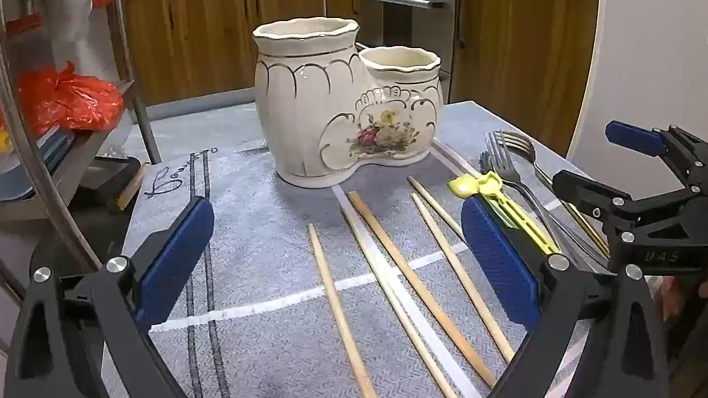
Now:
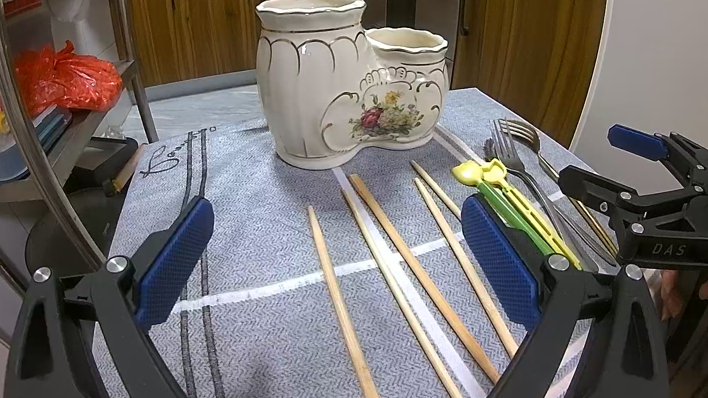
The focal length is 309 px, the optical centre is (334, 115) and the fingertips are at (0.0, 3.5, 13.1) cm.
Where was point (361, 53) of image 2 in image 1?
[355, 74]
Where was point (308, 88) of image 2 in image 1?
[305, 110]
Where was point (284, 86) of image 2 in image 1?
[282, 109]
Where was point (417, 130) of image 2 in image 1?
[413, 146]
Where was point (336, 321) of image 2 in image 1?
[337, 333]
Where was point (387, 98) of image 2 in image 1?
[382, 117]
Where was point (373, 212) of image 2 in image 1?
[371, 227]
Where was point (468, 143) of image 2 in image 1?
[465, 157]
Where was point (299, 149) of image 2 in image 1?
[299, 169]
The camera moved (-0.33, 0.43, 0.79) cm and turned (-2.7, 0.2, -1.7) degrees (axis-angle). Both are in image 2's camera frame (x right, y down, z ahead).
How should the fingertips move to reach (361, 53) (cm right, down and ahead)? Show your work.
Same point in image 1: (355, 74)
Lens distortion: small
Corrected for the turn = (355, 74) rotated by (2.7, -0.2, 1.7) degrees = (355, 60)
Shift in y = 60 − 53 = 7 px, too small to triangulate
Estimated depth ≈ 22.7 cm
Right of the camera = (x − centre x) × depth ÷ focal length = (361 − 334) × 22.7 ÷ 309 = 2.0 cm
Down from the camera = (y − centre y) × depth ÷ focal length = (53 − 115) × 22.7 ÷ 309 = -4.6 cm
Offset = (right, down, depth) − fingertips = (2.0, -4.6, 22.7) − (0.0, 3.5, 13.1) = (2.0, -8.1, 9.6) cm
Would the fingertips close on that exact spot? no
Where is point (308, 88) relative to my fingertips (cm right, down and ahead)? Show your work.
Same point in image 1: (305, 110)
Lens distortion: small
Corrected for the turn = (305, 110) rotated by (2.7, -0.2, 1.7) degrees = (304, 95)
Shift in y = 95 − 88 = 7 px, too small to triangulate
Estimated depth ≈ 21.5 cm
Right of the camera = (x − centre x) × depth ÷ focal length = (308 − 334) × 21.5 ÷ 309 = -1.8 cm
Down from the camera = (y − centre y) × depth ÷ focal length = (88 − 115) × 21.5 ÷ 309 = -1.9 cm
Offset = (right, down, depth) − fingertips = (-1.8, -1.9, 21.5) − (0.0, 3.5, 13.1) = (-1.8, -5.4, 8.4) cm
Would the fingertips close on that exact spot? no
